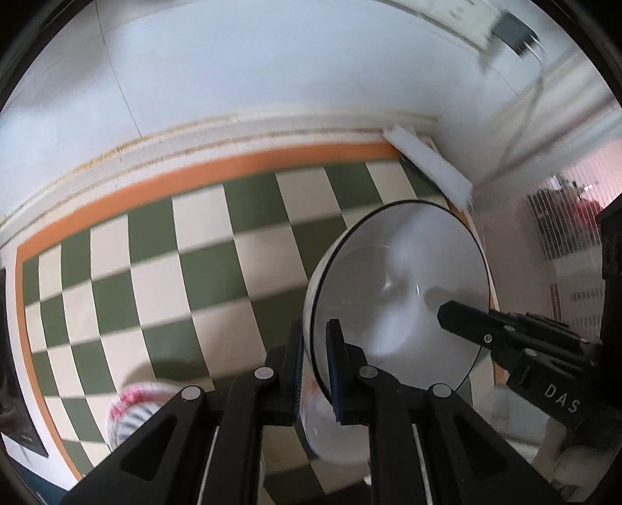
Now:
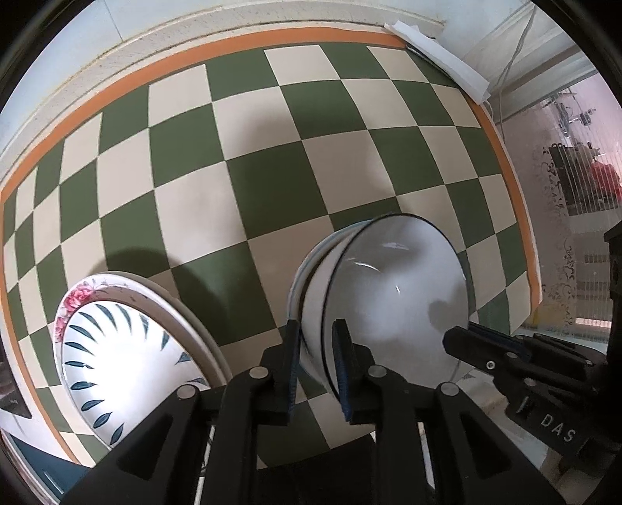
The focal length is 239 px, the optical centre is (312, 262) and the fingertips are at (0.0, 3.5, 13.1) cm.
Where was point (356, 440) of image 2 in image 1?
[350, 487]
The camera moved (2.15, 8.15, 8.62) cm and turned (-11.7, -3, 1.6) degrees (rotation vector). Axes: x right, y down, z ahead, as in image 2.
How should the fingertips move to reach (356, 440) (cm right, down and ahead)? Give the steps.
In image 1: (350, 487)
Lens distortion: too large to triangulate
Depth ~ 21.2 cm
Right of the camera ~ 5.0 cm
Down from the camera ~ 20.1 cm
Offset = (right, down, depth) - fingertips = (5.0, 20.1, 21.2) - (0.0, 3.5, 13.1) = (5.0, 16.6, 8.1) cm
Is that point where the fingertips would close? no
